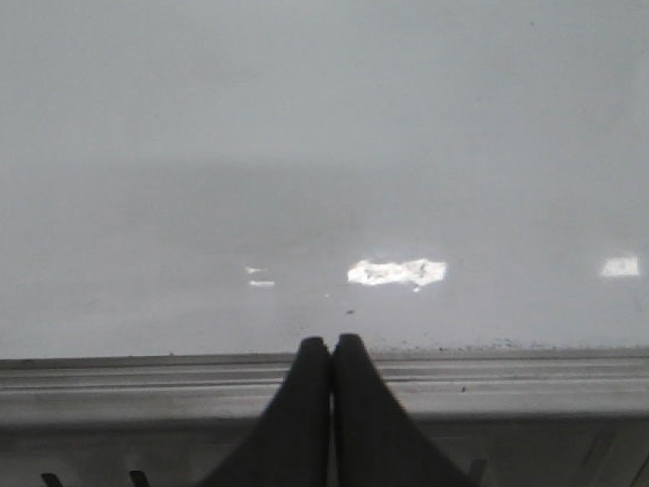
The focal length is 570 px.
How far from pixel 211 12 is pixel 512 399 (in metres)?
0.145

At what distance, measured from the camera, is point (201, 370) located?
17.0cm

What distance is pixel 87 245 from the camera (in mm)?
169

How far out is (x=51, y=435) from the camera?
16.7cm

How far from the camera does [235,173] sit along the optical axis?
0.558 feet

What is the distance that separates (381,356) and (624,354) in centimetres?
7.2

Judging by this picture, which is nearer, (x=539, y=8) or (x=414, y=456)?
(x=414, y=456)

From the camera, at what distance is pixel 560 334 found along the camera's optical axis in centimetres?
17.0

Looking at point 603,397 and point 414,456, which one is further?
point 603,397

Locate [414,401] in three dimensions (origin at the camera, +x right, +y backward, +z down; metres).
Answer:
(0.026, -0.167, 0.046)

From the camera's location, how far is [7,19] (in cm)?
16.9

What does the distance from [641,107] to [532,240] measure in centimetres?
5.3

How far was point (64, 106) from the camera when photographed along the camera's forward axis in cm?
17.0

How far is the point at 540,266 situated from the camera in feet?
0.560

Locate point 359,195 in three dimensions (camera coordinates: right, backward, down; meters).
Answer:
(0.011, -0.171, -0.015)

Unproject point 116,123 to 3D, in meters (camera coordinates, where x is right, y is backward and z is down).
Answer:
(-0.062, -0.170, -0.036)

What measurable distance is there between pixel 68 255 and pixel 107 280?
0.043 feet

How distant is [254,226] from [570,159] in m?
0.098

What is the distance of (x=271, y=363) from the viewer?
170 mm

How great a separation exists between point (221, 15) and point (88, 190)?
0.216 ft
